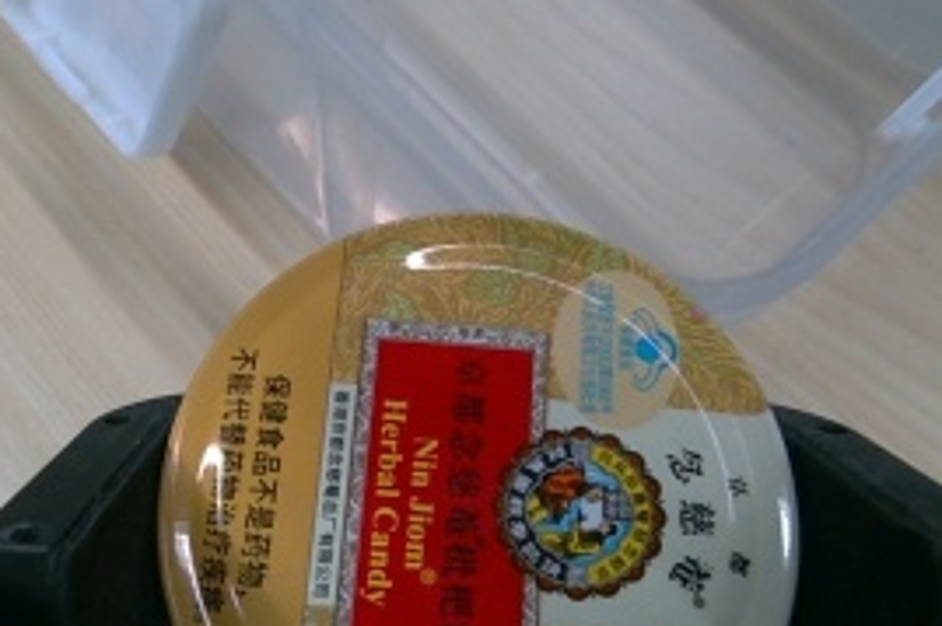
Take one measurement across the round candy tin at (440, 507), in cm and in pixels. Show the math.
Physical size ≈ 5.8 cm
Opposite edges: (162, 507), (793, 507)
Size in pixels = 793 − 162 = 631 px
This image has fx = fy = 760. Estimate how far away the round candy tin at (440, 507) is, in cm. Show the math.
Distance = focal length × physical size / size in pixels = 760 × 5.8 / 631 = 7.0 cm
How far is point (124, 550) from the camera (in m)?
0.073
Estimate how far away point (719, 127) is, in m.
0.266
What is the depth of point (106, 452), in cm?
7.9
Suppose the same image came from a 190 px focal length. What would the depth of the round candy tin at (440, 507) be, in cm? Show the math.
Distance = focal length × physical size / size in pixels = 190 × 5.8 / 631 = 1.7 cm
